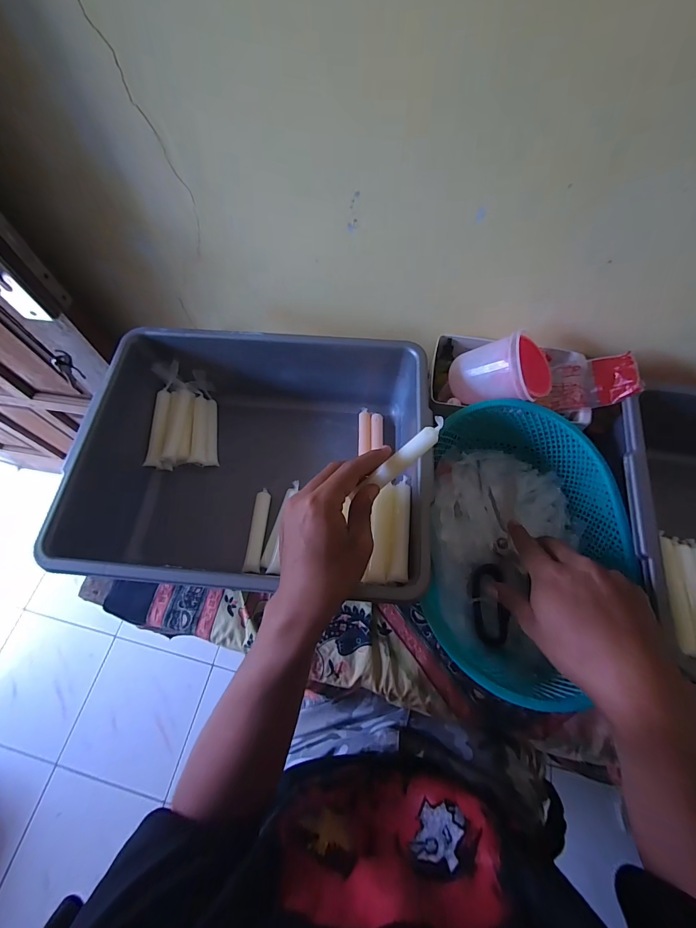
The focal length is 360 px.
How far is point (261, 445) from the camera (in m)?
0.385
